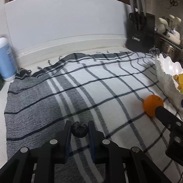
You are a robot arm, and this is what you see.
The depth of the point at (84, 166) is 10.8 centimetres.
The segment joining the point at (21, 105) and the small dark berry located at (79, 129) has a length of 14.1 centimetres.
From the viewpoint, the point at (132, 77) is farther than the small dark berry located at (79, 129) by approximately 15.2 centimetres.
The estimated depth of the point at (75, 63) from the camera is 28.6 centimetres.
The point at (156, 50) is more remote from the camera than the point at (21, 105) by 28.1 centimetres.
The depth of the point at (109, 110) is 18.2 centimetres.
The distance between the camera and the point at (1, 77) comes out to 20.2 centimetres.
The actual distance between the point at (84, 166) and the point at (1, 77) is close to 31.6 centimetres.
